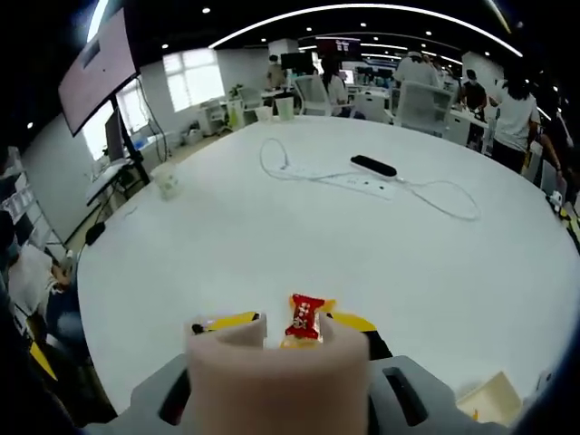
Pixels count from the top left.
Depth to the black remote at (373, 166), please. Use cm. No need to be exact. Approximately 40 centimetres.
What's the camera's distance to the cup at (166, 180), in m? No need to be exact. Approximately 0.41 metres.
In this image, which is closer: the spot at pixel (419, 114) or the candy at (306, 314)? The candy at (306, 314).
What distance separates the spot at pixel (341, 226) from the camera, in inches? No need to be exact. Approximately 11 inches.
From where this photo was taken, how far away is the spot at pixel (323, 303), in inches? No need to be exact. Approximately 7 inches.
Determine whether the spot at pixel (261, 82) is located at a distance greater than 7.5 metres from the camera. No.
